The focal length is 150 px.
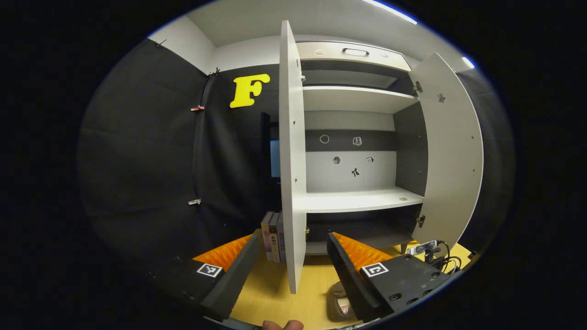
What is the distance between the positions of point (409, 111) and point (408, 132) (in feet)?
0.371

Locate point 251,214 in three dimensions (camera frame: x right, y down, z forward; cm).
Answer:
(-28.0, 37.4, 92.8)

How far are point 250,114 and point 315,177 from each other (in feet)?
2.126

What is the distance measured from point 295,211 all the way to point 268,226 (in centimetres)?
39.7

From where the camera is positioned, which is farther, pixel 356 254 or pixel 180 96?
pixel 180 96

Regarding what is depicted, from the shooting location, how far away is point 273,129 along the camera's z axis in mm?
939

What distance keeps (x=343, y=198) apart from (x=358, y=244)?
1.513 feet

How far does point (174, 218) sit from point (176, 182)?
24.0cm

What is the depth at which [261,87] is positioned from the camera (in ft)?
3.018

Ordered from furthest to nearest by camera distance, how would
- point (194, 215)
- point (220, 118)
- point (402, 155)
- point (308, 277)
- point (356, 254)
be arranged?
point (220, 118) > point (194, 215) > point (402, 155) > point (308, 277) > point (356, 254)

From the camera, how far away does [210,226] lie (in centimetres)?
82.9

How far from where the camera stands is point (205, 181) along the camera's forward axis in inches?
32.90

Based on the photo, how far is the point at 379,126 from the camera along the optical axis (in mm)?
661

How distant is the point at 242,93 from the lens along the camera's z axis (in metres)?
0.904

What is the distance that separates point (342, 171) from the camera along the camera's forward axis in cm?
70.9

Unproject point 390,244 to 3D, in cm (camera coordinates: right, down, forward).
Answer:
(37.2, 33.9, 39.5)

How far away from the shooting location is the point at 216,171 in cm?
88.0

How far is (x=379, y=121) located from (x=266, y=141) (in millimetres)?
704

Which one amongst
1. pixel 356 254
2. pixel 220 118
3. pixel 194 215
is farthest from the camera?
pixel 220 118

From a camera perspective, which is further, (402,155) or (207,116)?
(207,116)

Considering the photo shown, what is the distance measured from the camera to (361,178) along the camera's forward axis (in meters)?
0.700

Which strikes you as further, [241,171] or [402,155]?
[241,171]

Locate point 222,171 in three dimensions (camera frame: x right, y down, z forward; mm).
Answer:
(-468, 34, 891)
